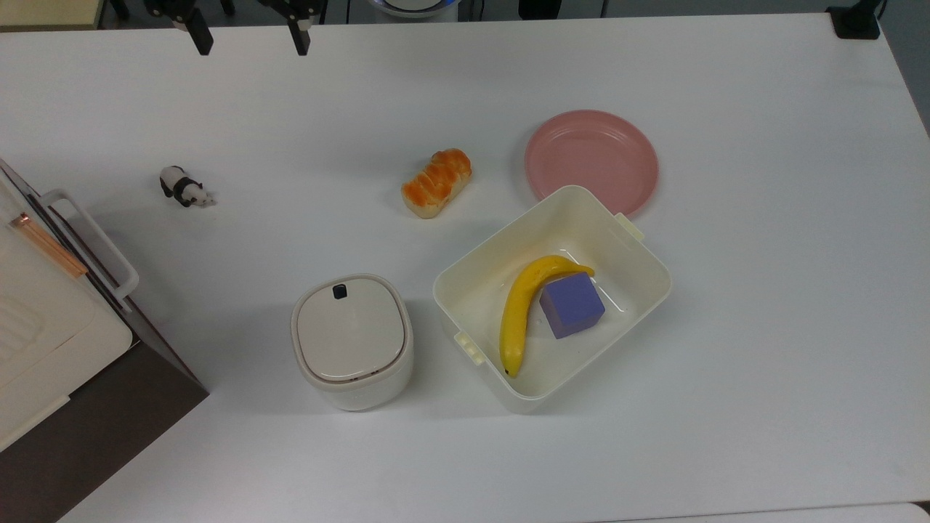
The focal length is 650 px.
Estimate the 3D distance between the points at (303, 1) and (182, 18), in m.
0.112
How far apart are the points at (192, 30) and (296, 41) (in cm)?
9.1
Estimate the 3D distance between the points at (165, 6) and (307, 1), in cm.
12.8
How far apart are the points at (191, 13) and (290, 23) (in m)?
0.090
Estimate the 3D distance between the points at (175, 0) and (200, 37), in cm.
3.5
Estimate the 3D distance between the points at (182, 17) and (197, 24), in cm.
1.7
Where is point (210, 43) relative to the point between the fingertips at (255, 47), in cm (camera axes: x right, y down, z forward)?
-4.2, -0.5, 0.2
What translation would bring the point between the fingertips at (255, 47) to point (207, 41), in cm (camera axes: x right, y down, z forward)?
-4.3, -0.5, -0.2
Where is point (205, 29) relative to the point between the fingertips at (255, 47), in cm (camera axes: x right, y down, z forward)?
-4.3, -1.4, -0.7
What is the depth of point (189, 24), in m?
0.562
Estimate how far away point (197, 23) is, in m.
0.573
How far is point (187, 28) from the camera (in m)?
0.566
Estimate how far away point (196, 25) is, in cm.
57.2
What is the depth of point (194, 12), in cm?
56.9
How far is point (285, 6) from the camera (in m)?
0.538
